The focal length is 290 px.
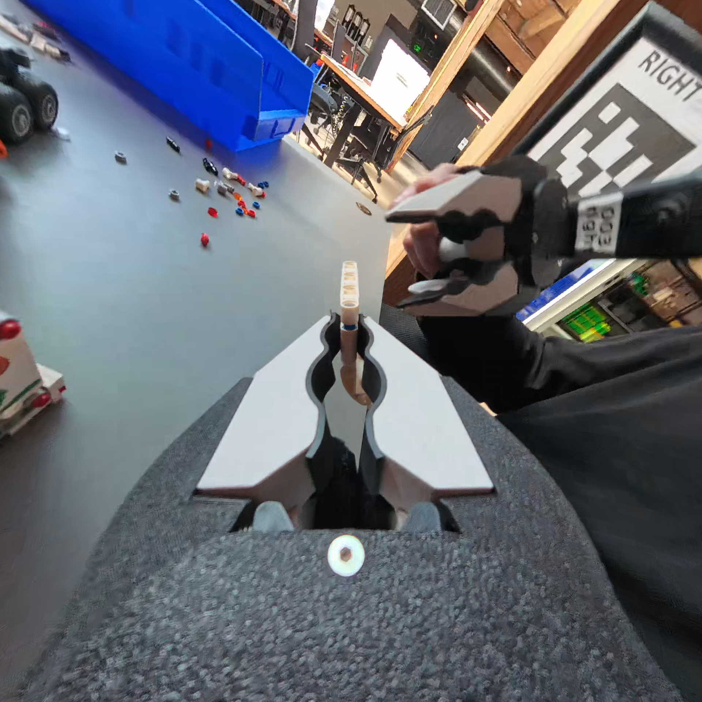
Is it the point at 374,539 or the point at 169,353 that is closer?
the point at 374,539

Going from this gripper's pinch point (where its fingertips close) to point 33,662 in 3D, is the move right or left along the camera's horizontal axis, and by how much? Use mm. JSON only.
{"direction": "left", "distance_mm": 93}

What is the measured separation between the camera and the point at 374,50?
4.930 meters

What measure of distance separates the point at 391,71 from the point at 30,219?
4.221 meters

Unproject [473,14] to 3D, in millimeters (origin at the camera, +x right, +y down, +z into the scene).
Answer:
(1606, -4406, 3855)

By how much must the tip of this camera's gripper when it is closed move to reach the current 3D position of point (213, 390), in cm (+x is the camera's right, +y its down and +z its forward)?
(-7.8, 3.7, 1.5)

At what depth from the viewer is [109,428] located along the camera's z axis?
130 millimetres

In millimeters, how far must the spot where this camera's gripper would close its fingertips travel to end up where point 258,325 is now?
94

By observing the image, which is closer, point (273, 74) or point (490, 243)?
point (490, 243)

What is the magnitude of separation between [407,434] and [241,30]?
24.80 inches

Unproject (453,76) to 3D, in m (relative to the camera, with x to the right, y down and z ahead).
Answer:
(1.375, -3.684, 3.949)

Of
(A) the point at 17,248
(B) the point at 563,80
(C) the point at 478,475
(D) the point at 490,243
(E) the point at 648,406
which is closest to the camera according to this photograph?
(C) the point at 478,475

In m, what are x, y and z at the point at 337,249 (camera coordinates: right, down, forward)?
(-0.017, -0.127, 0.369)

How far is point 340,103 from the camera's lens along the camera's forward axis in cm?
322.1

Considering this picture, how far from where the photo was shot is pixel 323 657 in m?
0.040

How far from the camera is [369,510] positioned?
0.578 ft

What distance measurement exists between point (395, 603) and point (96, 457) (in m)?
0.136

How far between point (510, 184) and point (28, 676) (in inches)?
11.33

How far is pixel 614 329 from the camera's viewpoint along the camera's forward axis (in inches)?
164.80

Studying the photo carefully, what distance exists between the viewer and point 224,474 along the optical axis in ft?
0.219

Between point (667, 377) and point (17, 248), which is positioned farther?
point (667, 377)

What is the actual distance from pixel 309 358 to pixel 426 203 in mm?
109

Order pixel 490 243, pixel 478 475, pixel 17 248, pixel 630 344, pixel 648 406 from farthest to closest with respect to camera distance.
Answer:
1. pixel 630 344
2. pixel 648 406
3. pixel 490 243
4. pixel 17 248
5. pixel 478 475

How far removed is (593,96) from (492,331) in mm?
436

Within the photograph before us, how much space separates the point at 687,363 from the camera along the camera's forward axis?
0.909ft

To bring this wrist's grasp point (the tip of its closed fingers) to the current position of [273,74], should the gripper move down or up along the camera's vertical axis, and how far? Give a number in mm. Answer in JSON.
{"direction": "up", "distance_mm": 414}

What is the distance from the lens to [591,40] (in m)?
0.506
